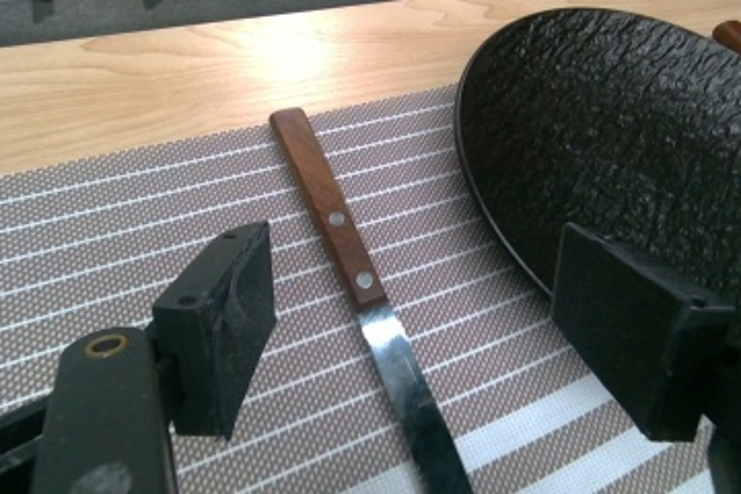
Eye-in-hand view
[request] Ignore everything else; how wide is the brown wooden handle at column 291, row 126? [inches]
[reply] 0.6 in
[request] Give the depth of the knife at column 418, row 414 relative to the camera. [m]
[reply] 0.149 m
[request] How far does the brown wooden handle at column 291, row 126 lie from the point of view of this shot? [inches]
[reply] 7.6 in
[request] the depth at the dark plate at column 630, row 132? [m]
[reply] 0.224 m
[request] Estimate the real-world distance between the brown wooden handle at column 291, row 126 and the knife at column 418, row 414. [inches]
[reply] 5.0 in
